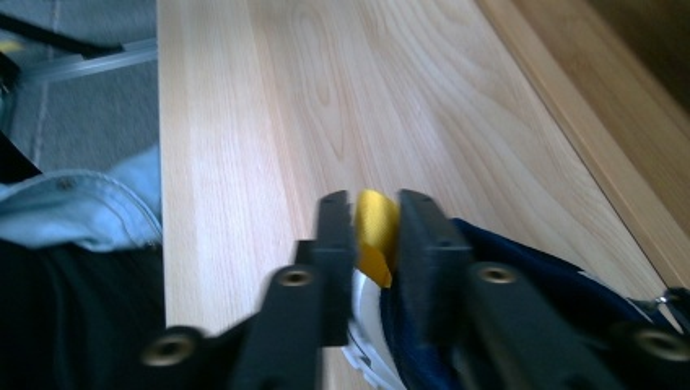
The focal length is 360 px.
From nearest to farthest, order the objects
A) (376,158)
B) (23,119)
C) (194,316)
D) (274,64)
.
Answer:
(194,316)
(376,158)
(274,64)
(23,119)

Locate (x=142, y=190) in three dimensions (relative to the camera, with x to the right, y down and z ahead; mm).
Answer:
(-178, -3, 311)

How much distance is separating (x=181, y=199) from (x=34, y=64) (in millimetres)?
1459

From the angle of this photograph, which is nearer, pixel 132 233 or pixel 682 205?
pixel 682 205

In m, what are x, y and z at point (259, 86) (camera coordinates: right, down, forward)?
(-0.066, -0.085, 0.277)

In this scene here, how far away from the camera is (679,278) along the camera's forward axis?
191 millimetres

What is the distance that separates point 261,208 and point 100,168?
1.040m

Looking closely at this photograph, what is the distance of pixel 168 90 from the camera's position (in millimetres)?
281

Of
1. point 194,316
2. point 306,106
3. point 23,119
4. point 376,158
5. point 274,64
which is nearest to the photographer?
point 194,316

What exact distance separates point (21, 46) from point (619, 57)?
5.739 feet

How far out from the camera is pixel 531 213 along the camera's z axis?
8.65 inches

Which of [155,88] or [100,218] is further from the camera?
[155,88]

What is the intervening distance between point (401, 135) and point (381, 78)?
0.055 meters

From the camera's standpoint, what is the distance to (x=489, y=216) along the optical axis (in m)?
0.221

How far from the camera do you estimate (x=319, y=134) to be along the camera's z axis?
0.835 feet

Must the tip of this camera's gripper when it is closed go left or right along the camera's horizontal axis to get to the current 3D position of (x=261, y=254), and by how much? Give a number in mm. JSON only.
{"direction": "left", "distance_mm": 60}

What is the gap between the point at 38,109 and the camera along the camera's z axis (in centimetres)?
113.9

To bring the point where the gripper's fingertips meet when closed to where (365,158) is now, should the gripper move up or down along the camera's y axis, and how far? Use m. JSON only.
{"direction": "up", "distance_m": 0.032}

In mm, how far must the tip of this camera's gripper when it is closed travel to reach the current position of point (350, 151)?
139

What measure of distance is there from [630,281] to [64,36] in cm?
156.2

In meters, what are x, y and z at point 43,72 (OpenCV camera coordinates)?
(-1.035, -0.422, 1.208)

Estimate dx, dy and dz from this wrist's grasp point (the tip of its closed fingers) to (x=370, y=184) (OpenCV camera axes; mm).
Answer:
(8, -13, 122)

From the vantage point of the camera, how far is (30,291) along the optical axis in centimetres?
22.4

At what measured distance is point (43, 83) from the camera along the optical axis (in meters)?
1.186

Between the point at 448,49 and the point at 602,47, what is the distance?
11.4 centimetres

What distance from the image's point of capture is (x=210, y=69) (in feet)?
0.946

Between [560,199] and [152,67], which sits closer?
[560,199]
